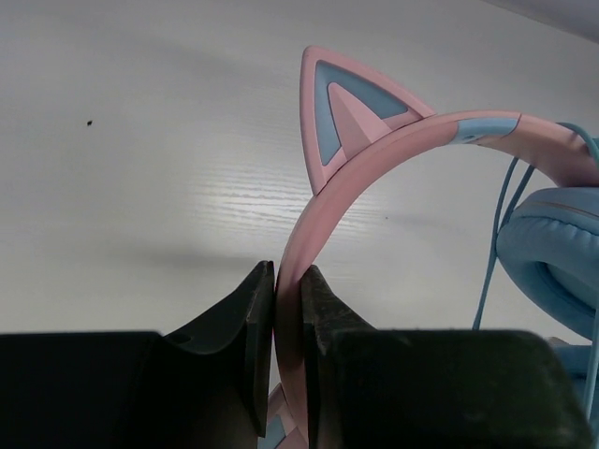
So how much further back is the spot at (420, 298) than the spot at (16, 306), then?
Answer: Roughly 124 mm.
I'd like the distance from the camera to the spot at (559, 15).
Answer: Roughly 524 mm.
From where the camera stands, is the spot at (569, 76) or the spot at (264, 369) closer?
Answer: The spot at (264, 369).
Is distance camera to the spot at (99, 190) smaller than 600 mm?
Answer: Yes.
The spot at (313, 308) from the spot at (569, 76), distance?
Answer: Roughly 625 mm.
